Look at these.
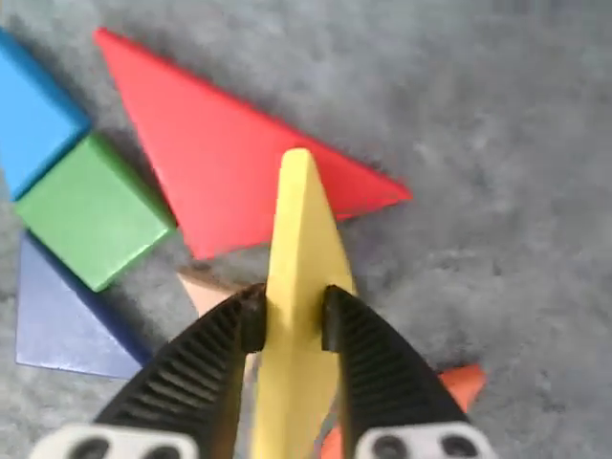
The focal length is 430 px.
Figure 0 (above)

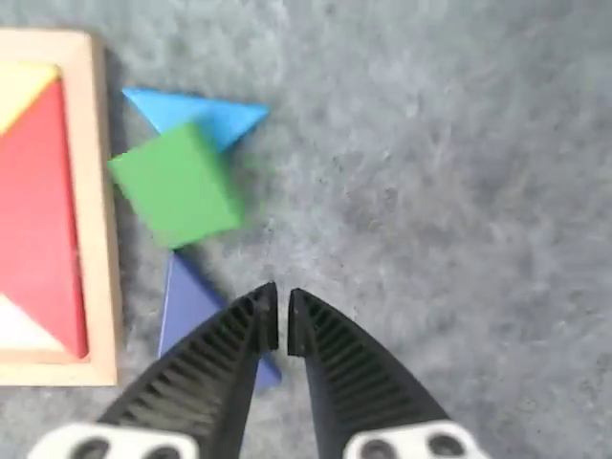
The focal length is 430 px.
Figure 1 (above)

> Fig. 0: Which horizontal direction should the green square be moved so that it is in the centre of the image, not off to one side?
right
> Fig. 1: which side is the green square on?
left
